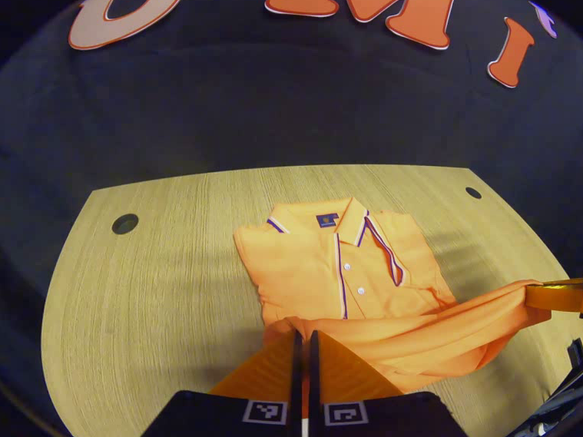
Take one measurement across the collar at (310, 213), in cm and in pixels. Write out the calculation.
Physical span ≈ 16.5 cm
Edges: (274, 207), (365, 223)
Span in the image = √((365 − 274)² + (223 − 207)²) = 92 px
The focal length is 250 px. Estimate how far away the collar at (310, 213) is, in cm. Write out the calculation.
Distance = focal length × physical span ÷ span in the image = 250 × 16.5 ÷ 92 = 44.8 cm
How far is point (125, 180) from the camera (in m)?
0.46
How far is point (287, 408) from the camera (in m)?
0.06
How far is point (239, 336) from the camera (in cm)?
26.4
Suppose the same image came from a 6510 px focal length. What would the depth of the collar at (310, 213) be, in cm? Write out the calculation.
Distance = focal length × physical span ÷ span in the image = 6510 × 16.5 ÷ 92 = 1167.6 cm
